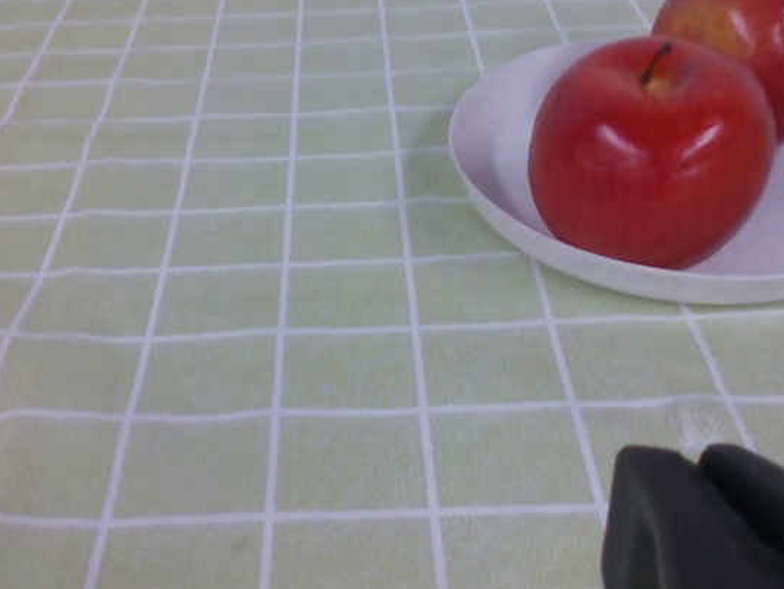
1. Suppose you trimmed away the left half of the picture. Would most of the white plate located at 767,265 remain?
yes
2. Suppose the picture is shown in a mirror. Does the apple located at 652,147 then appear on the left?
yes
